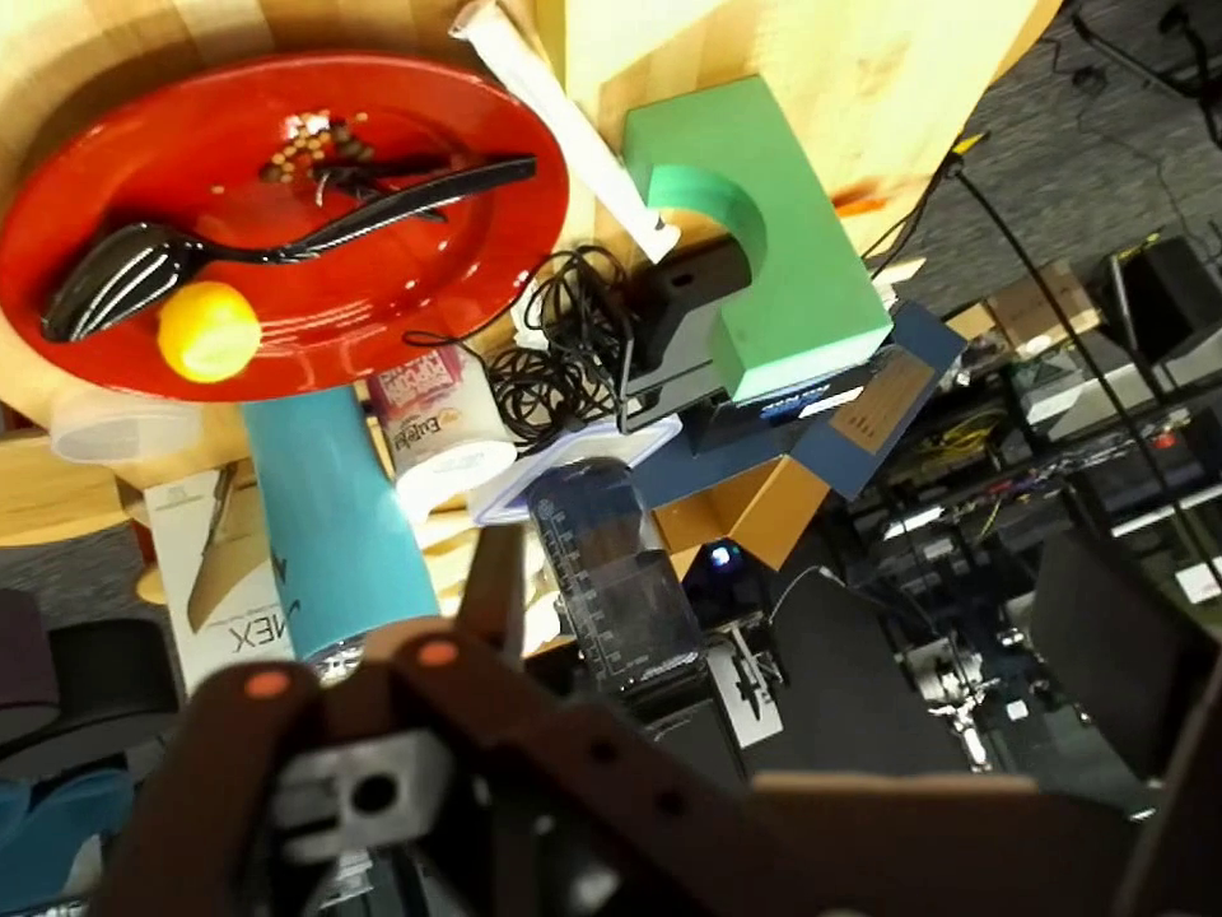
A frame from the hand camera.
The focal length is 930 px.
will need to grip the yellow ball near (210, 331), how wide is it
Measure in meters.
0.047 m

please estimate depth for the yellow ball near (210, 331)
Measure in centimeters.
42.7 cm

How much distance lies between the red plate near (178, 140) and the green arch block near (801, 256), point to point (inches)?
10.7 in

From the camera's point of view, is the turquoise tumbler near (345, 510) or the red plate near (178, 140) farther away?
The turquoise tumbler

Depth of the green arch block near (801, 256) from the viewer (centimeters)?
44.5 cm

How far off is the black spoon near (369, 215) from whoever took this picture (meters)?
0.416 m

